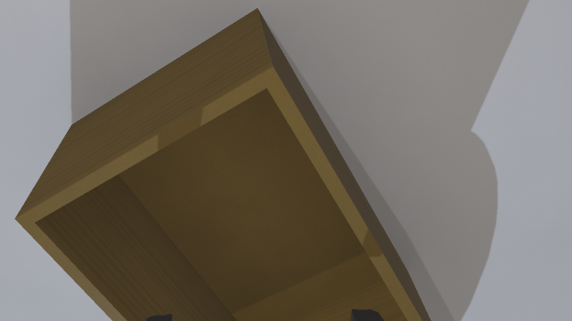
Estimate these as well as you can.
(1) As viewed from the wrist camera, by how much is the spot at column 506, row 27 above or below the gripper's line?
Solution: 5.6 cm up.
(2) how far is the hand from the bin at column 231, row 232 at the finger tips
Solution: About 6.2 cm.
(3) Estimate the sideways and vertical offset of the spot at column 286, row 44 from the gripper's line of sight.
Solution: 1.1 cm right, 5.1 cm up.
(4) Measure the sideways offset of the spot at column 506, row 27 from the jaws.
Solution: 7.4 cm right.
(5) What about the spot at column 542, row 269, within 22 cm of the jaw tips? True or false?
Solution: True.
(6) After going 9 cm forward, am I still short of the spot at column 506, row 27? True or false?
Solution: False.
